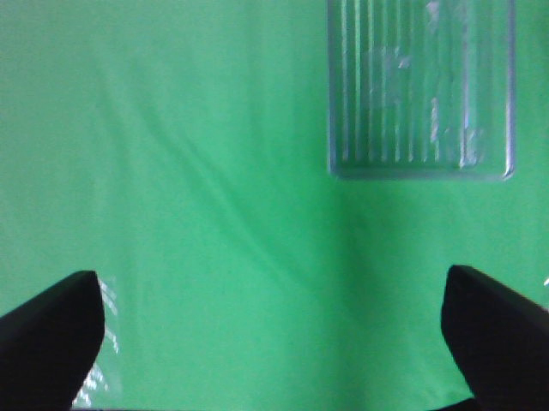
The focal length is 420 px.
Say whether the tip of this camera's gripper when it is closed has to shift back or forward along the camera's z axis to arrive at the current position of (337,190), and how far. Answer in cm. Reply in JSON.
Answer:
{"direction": "forward", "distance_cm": 24.5}

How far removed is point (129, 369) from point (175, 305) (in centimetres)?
7.3

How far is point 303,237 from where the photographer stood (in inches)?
14.56

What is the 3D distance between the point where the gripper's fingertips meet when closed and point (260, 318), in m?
0.270

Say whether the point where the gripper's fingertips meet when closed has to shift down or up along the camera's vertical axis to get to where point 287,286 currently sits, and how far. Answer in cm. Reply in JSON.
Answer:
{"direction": "down", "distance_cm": 5.6}

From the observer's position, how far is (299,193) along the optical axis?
36.8cm

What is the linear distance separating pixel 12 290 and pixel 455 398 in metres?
0.405

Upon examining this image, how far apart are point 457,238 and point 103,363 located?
332 millimetres

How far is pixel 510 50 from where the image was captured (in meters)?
0.352

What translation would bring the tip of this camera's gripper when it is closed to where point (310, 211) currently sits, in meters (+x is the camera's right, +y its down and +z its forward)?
(0.033, -0.010, 0.247)

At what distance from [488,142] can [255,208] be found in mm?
204

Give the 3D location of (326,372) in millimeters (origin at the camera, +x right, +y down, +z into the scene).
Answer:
(47, 164, 376)

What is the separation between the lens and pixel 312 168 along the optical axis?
1.201ft

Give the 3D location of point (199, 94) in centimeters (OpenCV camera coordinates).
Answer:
(-6.4, -8.0, 36.7)

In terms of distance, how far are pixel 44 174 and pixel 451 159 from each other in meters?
0.354

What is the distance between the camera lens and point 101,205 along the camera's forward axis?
0.377 m

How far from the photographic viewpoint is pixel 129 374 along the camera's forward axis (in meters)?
0.386

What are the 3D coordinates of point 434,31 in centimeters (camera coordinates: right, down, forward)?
(13.4, -12.9, 35.3)

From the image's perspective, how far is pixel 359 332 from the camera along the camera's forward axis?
0.372 m

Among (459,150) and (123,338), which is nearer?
(459,150)

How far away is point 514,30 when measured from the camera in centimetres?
35.1

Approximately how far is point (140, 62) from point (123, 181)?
10.5 centimetres

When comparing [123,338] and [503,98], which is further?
[123,338]

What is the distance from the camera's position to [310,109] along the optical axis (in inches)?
14.29
